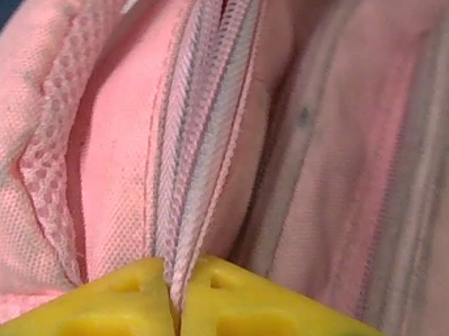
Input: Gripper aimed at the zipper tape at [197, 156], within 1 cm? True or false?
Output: false
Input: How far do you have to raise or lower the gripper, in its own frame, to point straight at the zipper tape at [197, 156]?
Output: 23 mm up
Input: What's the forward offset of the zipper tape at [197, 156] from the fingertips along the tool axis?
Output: 8 mm
